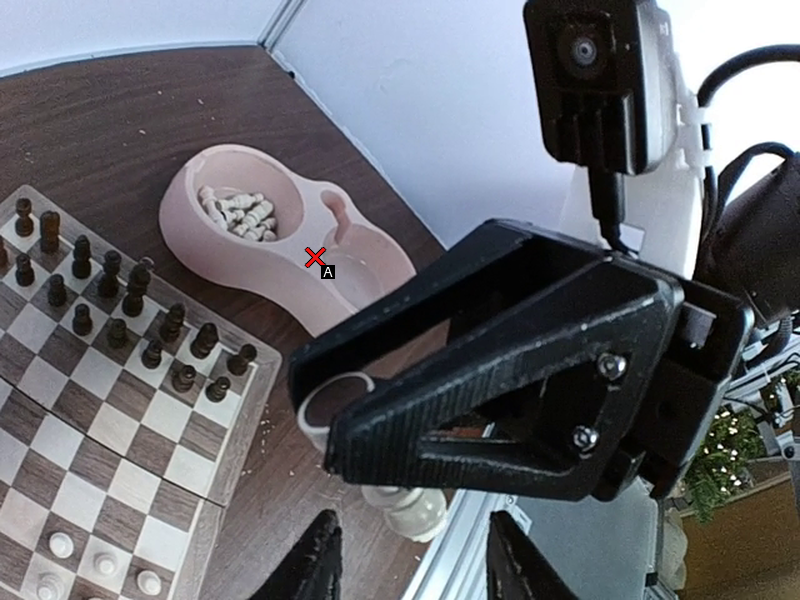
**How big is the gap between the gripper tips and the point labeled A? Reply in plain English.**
The point labeled A sits 0.339 m from the gripper's fingertips.

